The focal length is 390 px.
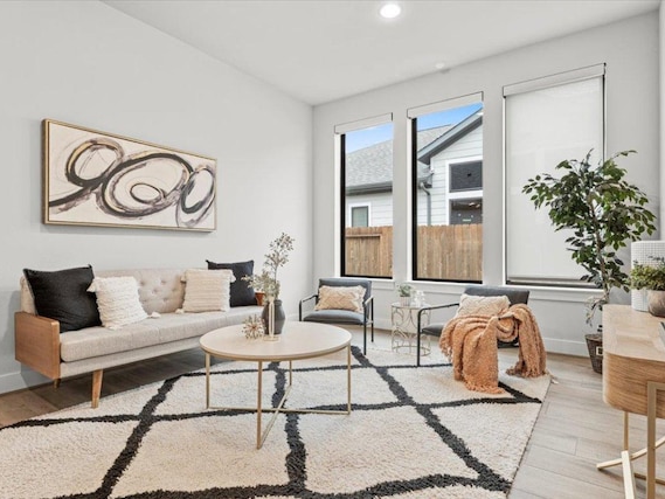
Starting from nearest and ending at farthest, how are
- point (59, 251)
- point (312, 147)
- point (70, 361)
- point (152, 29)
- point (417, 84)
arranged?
point (70, 361) → point (59, 251) → point (152, 29) → point (417, 84) → point (312, 147)

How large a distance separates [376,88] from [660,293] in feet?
14.1

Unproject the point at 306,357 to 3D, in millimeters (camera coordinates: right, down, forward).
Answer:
(-142, 593, 2171)

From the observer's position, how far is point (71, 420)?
7.89ft

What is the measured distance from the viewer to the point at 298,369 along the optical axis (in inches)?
134

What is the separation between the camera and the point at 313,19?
3.64 m

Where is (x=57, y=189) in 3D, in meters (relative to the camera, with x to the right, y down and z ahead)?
(-2.18, -0.47, 3.11)

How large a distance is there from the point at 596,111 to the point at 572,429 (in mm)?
3091

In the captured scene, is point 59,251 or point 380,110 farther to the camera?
point 380,110

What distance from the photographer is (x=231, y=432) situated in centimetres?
225

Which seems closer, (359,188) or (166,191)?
(166,191)

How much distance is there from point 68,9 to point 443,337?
4067 mm

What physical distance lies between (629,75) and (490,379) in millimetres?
3085

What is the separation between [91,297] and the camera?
2953 mm

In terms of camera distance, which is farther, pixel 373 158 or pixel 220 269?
pixel 373 158

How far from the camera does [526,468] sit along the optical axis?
1927 millimetres

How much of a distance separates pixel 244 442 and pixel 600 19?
15.1 ft

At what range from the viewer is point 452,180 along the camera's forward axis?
15.9ft

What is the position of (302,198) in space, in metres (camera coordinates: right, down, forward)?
(-0.44, -0.74, 5.66)

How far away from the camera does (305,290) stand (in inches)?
225

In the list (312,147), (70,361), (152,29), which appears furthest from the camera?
(312,147)

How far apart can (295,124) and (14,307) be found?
387 cm

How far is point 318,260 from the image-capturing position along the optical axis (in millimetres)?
5753
